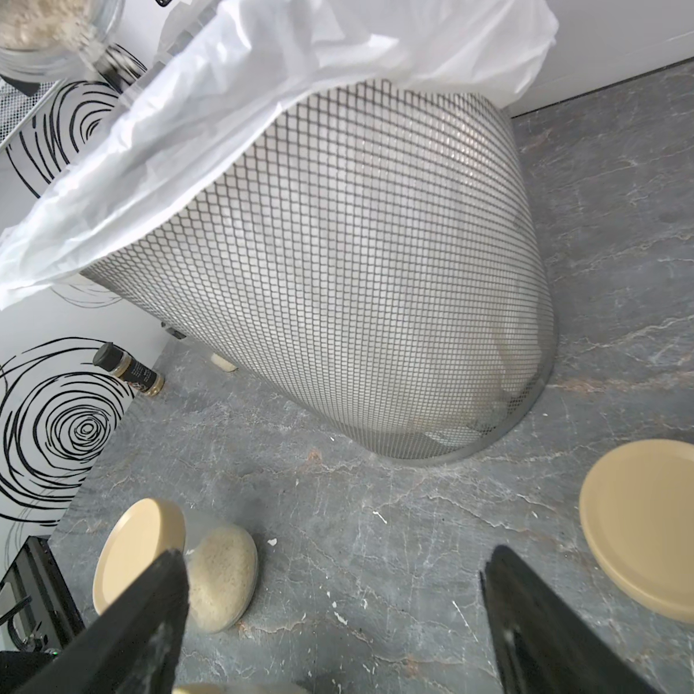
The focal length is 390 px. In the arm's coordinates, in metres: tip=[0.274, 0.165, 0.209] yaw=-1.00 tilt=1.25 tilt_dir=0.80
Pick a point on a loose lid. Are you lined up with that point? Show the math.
Loose lid: at (681, 529)
Going straight down, the gripper lands at: (540, 650)
Offset right in the picture ≈ 0.086 m
Offset up in the picture ≈ 0.042 m
Picture right, in the arm's axes = (cos(yaw), sin(yaw)) = (cos(-1.00), sin(-1.00)) = (0.540, -0.841)
Picture up, in the arm's axes = (-sin(yaw), cos(yaw)) = (0.841, 0.540)
Move = offset right × picture right + offset up × picture up = 0.086 × (0.540, -0.841) + 0.042 × (0.841, 0.540) = (0.082, -0.050) m
Goal = tip + move = (0.274, 0.165) + (0.082, -0.050) = (0.356, 0.115) m
Distance to move = √(0.082² + (-0.050)²) = 0.096 m
Lined up (within 0.02 m)? 0.096 ≥ 0.02, so no
